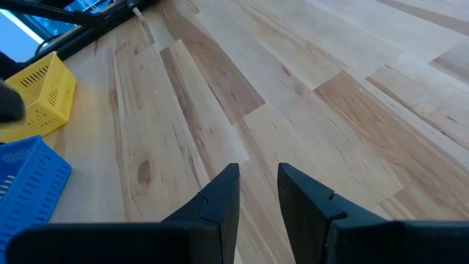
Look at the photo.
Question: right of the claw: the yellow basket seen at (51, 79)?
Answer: No

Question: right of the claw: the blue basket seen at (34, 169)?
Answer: No

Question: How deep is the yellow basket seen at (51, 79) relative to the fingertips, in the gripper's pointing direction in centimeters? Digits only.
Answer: 28.3

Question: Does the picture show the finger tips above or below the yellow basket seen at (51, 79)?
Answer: Below

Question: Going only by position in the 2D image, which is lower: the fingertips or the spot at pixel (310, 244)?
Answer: The spot at pixel (310, 244)

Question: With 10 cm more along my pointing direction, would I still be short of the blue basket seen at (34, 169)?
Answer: Yes

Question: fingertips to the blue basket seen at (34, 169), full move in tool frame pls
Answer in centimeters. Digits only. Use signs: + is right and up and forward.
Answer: [-23.7, -7.5, 13.4]

